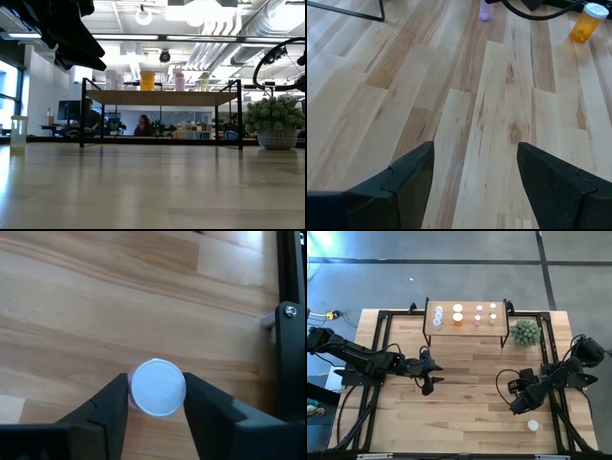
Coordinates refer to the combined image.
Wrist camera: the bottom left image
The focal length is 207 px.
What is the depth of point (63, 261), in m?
0.171
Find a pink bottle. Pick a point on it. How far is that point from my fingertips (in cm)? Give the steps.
Where the fingertips would meet: pixel (158, 382), depth ≈ 10.9 cm
Pink bottle: pixel (157, 387), depth ≈ 9.5 cm
Ahead = object depth − fingertip depth = 9.5 − 10.9 = -1.4 cm
Right of the fingertips ≈ -0.2 cm
Down from the fingertips ≈ 0.0 cm
Distance = √(ahead² + right² + down²) = √((-1.4)² + (-0.2)² + 0.0²) = 1.4 cm
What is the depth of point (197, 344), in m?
0.182
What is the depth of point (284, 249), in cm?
20.9
